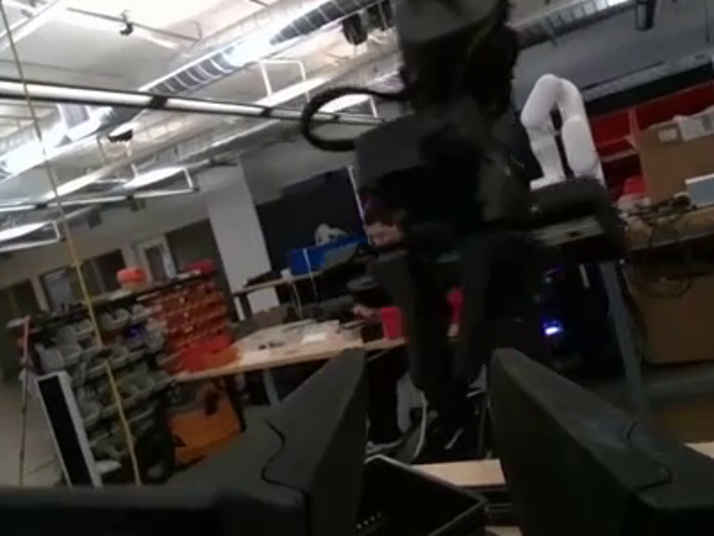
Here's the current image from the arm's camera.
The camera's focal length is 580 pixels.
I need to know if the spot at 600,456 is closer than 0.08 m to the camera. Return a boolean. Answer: True
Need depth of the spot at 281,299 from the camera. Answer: 4.97 m
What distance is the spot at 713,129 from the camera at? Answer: 2.33 m
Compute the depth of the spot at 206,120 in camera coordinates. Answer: 5.45 m
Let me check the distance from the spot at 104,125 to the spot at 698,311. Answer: 4.64 m
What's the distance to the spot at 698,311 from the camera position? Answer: 2.20 m
